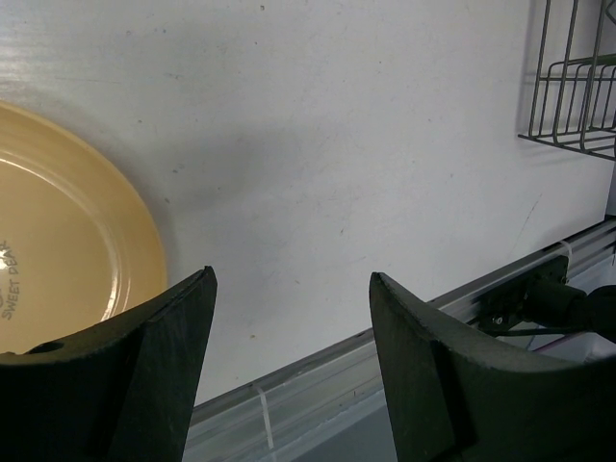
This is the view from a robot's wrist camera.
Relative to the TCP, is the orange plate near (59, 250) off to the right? no
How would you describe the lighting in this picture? The lighting is fairly dim and soft, with gentle shadows on the pale surface.
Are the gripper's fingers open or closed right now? They are open.
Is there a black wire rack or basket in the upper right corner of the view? Yes, a dark wire rack is partly visible there.
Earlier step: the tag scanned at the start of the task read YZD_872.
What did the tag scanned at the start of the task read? The tag read YZD_872.
